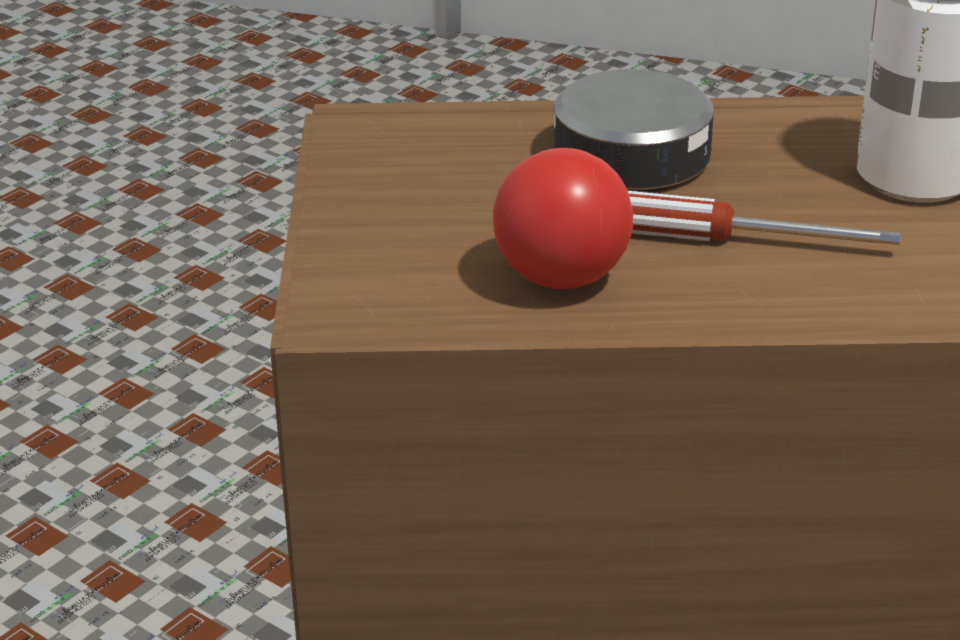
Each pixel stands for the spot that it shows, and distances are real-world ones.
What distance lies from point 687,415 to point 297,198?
0.794 ft

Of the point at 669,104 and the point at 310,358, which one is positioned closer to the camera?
the point at 310,358

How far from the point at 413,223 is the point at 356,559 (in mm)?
173

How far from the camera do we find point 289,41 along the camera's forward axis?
454.4 cm

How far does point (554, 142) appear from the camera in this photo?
0.956 meters

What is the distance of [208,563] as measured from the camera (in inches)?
112.38

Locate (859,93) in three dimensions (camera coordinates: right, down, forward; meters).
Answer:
(0.909, -0.543, 4.260)

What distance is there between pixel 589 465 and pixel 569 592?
81 mm

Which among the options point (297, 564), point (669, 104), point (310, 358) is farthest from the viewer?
point (669, 104)

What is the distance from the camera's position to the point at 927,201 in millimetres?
921

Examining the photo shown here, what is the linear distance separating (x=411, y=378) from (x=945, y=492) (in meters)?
0.267

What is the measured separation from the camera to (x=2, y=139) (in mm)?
4102

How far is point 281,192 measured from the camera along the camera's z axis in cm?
387.9

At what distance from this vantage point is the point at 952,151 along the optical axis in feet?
2.957

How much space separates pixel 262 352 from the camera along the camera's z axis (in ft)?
11.019

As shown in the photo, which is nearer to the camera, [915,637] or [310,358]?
[310,358]

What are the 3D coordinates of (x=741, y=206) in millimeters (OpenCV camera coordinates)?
(136, -59, 921)
